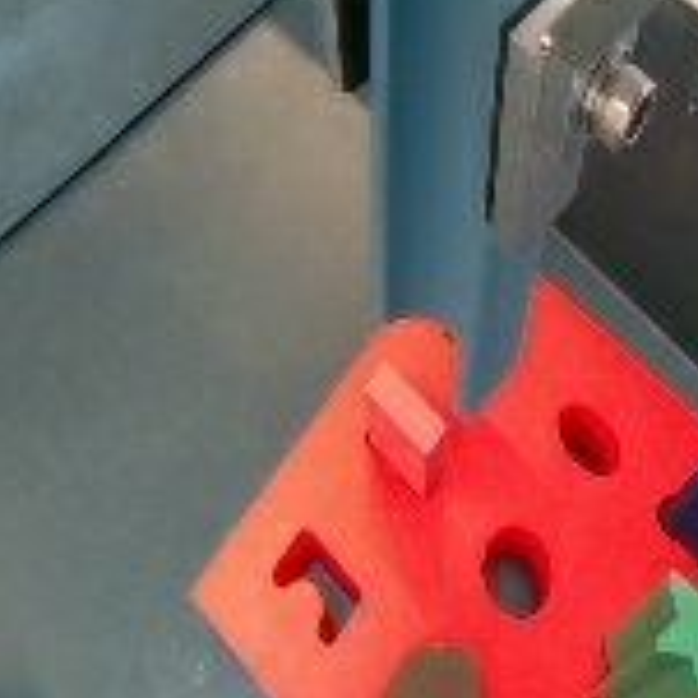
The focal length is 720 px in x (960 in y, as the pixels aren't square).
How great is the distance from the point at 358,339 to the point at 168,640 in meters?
0.172

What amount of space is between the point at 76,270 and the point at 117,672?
202 mm

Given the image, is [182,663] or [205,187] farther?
[205,187]

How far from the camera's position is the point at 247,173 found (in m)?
0.523

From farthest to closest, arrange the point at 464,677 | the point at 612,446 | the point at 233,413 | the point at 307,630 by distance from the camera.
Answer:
1. the point at 233,413
2. the point at 612,446
3. the point at 307,630
4. the point at 464,677

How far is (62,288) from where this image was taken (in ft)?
1.641

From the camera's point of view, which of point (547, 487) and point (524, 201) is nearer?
point (524, 201)

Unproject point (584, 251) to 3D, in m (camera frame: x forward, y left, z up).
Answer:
(0.485, -0.163, 0.050)

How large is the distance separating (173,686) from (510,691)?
0.183 metres

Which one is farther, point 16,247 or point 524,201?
point 16,247

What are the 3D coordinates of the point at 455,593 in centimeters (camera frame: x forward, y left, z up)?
(37.0, -5.4, -9.2)

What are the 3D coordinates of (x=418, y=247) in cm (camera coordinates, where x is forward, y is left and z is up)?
(18.0, -1.8, 1.9)

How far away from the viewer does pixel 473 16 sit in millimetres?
133

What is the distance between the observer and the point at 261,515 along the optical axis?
0.390 m

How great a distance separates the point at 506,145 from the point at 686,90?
0.327m

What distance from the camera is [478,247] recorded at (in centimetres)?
15.5

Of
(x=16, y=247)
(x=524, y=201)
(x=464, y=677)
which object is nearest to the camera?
(x=524, y=201)

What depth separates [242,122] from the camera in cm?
53.8

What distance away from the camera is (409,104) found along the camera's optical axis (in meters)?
0.153

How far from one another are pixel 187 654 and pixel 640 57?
1.186ft

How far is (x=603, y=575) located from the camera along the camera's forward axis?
14.47 inches

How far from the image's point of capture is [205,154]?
0.530 m

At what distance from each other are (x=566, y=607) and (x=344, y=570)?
113 millimetres
